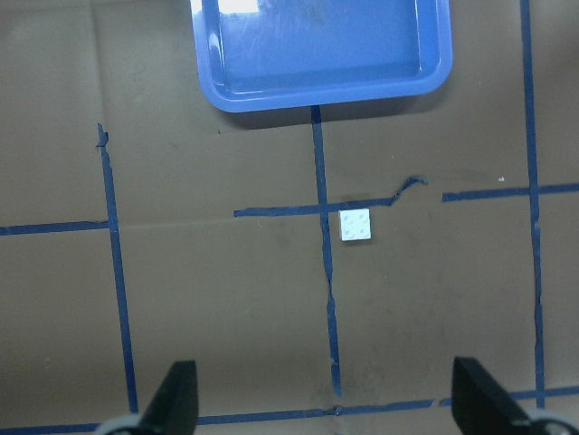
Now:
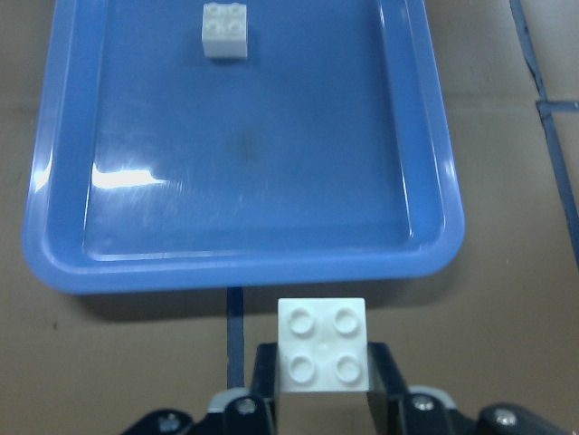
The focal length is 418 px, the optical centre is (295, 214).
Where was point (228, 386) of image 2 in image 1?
[316, 159]
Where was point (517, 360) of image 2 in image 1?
[477, 140]
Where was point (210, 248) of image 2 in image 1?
[299, 83]
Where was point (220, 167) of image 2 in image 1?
[300, 29]
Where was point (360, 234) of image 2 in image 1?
[389, 69]
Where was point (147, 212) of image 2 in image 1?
[259, 63]
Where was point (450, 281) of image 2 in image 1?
[443, 96]
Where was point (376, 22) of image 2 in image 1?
out of view
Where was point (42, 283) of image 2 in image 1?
[207, 109]
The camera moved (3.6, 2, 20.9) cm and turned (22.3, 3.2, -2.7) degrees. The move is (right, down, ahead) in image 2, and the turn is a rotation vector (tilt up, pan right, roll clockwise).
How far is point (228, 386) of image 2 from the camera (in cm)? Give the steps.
In image 1: (316, 159)
Lens distortion: small
Corrected for the turn = (316, 159) rotated by (-22.3, -3.2, 2.7) degrees = (291, 325)
Parallax in x = 291 - 228 = 63 px
Pixels from centre = 291 - 295 = -4 px
Depth = (focal length * move right - pixels from centre * move ahead) / parallax = (418 * 3.6 - (-4) * 20.9) / 63 = (1504.8 - (-83.6)) / 63 = 1588.4 / 63 = 25.2 cm
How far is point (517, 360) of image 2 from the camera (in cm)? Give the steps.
In image 1: (477, 140)
Lens distortion: small
Corrected for the turn = (477, 140) rotated by (-22.3, -3.2, 2.7) degrees = (451, 313)
Parallax in x = 451 - 517 = -66 px
Pixels from centre = 451 - 295 = 156 px
Depth = (focal length * move right - pixels from centre * move ahead) / parallax = (418 * 3.6 - 156 * 20.9) / (-66) = (1504.8 - 3260.4) / (-66) = -1755.6 / (-66) = 26.6 cm
